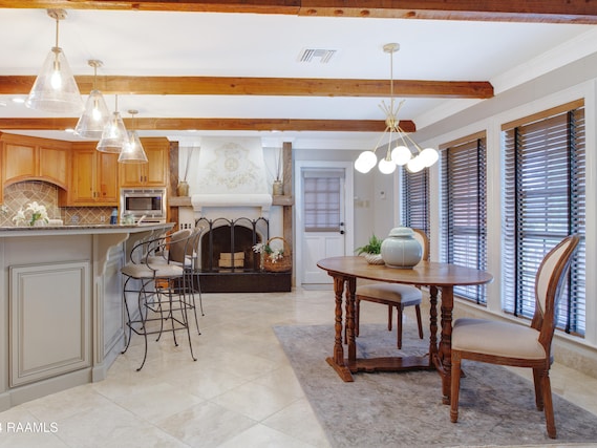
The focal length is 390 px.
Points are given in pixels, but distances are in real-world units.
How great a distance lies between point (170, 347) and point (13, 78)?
8.99 feet

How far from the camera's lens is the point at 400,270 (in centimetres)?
274

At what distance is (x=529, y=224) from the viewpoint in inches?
132

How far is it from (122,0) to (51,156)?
4.99 metres

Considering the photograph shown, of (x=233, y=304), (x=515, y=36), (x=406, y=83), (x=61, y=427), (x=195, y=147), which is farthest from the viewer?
(x=195, y=147)

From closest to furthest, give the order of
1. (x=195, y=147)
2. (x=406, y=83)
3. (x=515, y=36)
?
(x=515, y=36) < (x=406, y=83) < (x=195, y=147)

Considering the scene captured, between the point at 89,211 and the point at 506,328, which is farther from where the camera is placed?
the point at 89,211

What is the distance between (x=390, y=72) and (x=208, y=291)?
4.00 meters

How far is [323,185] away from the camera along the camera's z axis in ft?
22.1

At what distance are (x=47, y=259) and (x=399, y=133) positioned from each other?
4.43 metres

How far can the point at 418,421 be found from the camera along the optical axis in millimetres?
2113

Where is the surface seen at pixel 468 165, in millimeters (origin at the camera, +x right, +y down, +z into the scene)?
(1805, -624, 4165)

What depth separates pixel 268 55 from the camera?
3.14 metres

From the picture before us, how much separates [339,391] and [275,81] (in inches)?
106

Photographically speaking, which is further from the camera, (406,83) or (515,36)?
(406,83)

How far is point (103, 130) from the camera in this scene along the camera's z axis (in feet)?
10.2

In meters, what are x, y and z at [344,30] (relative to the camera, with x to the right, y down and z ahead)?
(0.32, -1.35, 2.74)

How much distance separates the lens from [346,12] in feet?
7.02

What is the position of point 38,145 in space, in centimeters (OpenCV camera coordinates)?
(-390, -118, 590)

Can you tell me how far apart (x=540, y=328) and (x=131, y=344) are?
3159 mm

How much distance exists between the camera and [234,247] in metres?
6.34

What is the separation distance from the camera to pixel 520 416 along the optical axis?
217 centimetres
